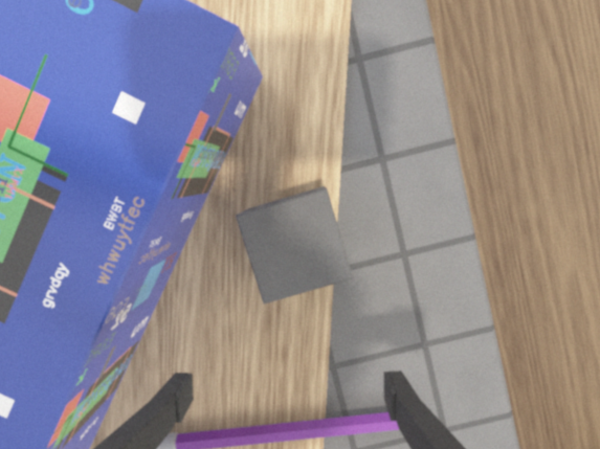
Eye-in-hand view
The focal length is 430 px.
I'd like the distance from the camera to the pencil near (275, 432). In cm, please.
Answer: about 20.9 cm
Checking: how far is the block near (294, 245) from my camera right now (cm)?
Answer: about 17.0 cm
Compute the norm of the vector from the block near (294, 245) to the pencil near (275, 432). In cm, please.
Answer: about 10.2 cm
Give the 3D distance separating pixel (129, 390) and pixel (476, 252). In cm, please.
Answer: about 18.6 cm
